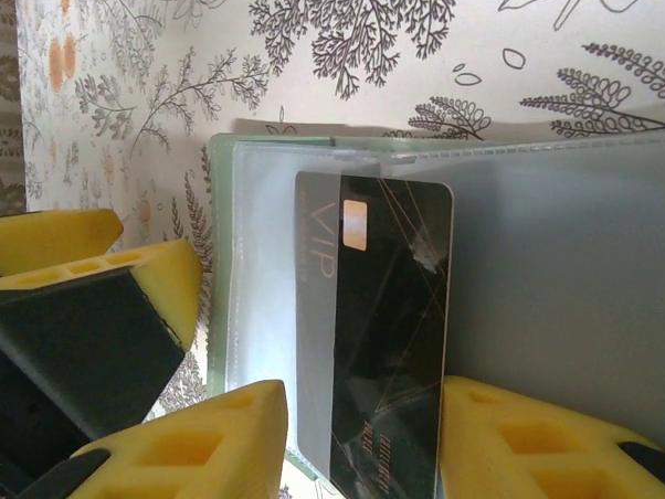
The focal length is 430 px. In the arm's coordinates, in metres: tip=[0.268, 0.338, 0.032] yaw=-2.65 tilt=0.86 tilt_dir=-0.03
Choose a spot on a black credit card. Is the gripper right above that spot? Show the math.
Black credit card: pixel (381, 333)
Going straight down, the gripper lands at: (386, 387)
Offset right in the image ≈ -0.001 m
Offset up in the image ≈ 0.013 m
Image right, in the arm's axes = (cos(yaw), sin(yaw)) = (cos(-2.65), sin(-2.65)) = (-0.882, -0.472)
Image up, in the arm's axes = (-sin(yaw), cos(yaw)) = (0.472, -0.882)
Move = offset right × image right + offset up × image up = -0.001 × (-0.882, -0.472) + 0.013 × (0.472, -0.882) = (0.007, -0.011) m
Goal = tip + move = (0.268, 0.338) + (0.007, -0.011) = (0.275, 0.327) m
Length of the move = √(0.007² + (-0.011)²) = 0.013 m
Lined up (within 0.02 m)? 0.013 < 0.02, so yes
